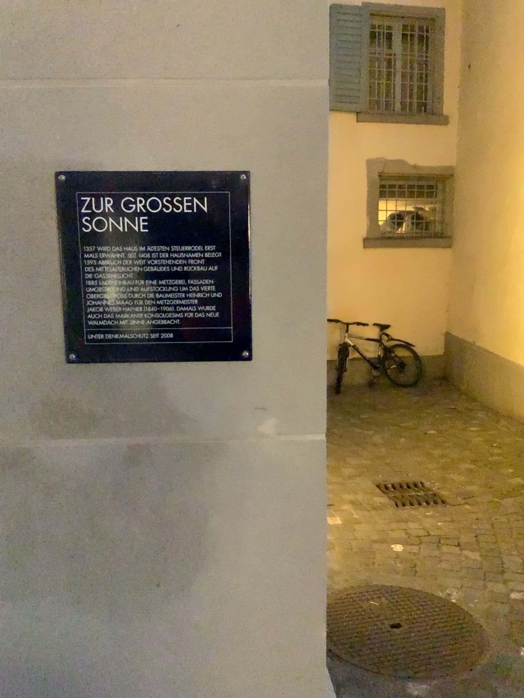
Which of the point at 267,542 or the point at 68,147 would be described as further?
the point at 267,542

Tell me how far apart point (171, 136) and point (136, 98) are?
7 centimetres

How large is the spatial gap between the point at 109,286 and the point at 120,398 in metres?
0.17

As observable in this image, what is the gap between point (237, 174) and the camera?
846 millimetres

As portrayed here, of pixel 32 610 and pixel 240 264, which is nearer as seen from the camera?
pixel 240 264

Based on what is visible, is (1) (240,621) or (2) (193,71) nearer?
(2) (193,71)

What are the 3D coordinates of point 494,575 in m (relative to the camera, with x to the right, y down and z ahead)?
(1.14, 1.15, 2.84)

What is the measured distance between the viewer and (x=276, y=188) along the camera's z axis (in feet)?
2.79

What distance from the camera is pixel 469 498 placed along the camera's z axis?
3.86 meters

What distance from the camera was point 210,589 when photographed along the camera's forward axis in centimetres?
93

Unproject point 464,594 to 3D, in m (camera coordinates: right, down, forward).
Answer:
(0.93, 1.16, 2.67)

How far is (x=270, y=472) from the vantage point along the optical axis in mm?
910

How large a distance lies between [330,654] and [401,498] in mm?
1824

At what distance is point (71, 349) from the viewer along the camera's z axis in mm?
874

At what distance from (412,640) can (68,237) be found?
2158mm

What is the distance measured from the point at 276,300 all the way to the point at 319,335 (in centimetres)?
9

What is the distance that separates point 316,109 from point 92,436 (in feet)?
1.94

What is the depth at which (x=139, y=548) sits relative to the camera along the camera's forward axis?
3.01 ft

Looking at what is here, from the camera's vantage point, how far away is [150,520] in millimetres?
913

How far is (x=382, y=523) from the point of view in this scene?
348 centimetres

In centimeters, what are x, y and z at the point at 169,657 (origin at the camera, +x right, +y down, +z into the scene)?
(-15, 51, 95)
